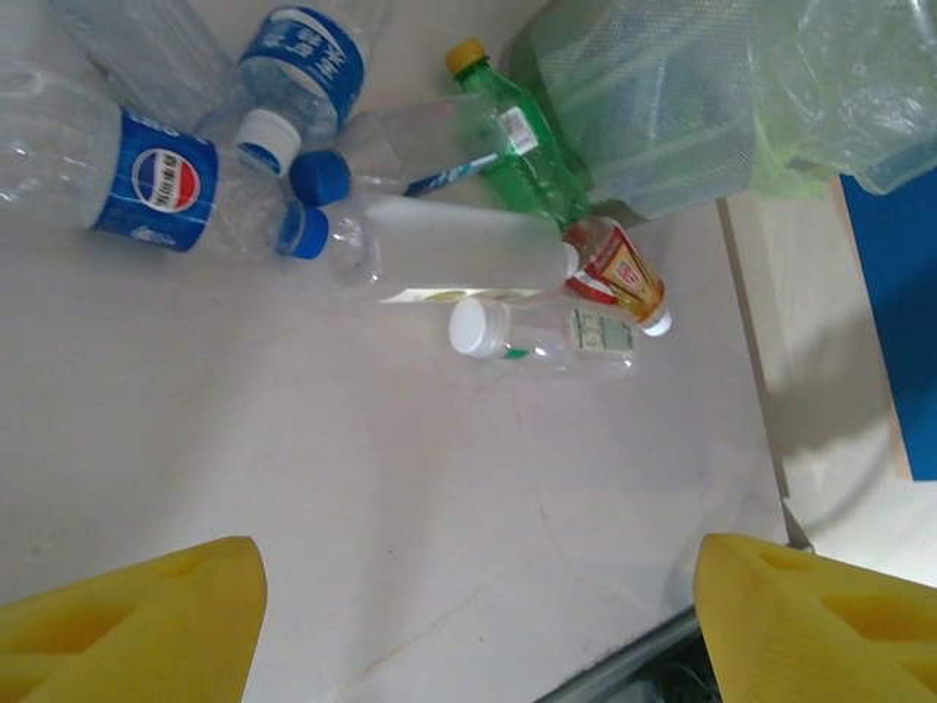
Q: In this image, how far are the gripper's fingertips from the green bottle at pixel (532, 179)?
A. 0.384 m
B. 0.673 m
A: A.
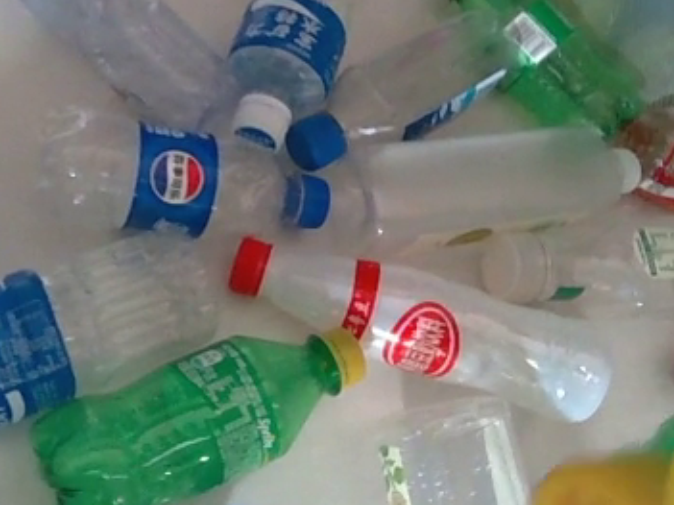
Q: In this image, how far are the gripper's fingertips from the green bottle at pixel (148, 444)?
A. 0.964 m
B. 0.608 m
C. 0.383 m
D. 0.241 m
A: D.
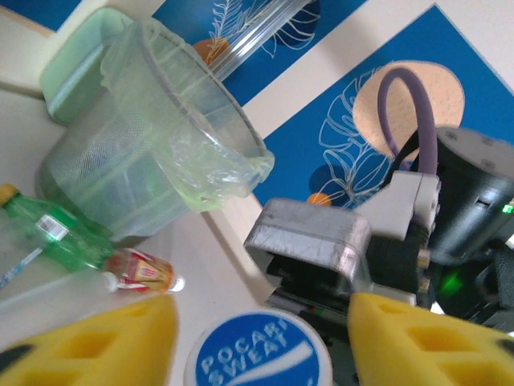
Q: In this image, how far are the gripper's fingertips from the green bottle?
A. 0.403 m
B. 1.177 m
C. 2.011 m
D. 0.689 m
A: A.
